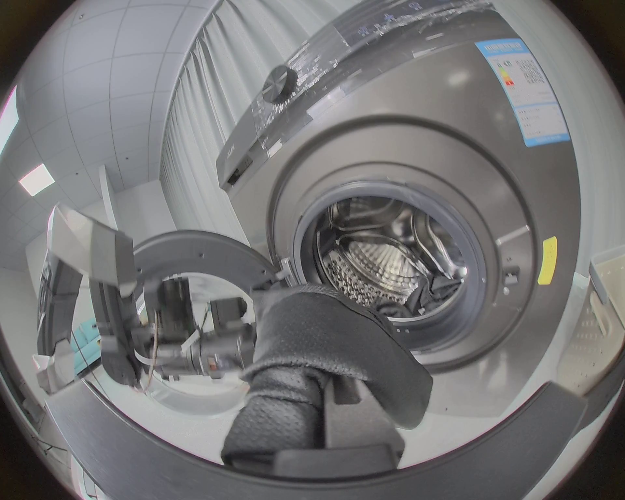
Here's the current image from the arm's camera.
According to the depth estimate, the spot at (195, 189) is 69 inches from the camera.
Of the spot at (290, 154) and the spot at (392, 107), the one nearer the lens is the spot at (392, 107).
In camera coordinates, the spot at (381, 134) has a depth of 6 inches.
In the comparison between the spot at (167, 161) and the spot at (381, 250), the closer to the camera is the spot at (381, 250).
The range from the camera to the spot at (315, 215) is 10 inches.
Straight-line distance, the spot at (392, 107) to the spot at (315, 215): 7 inches.
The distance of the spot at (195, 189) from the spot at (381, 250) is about 86 inches.
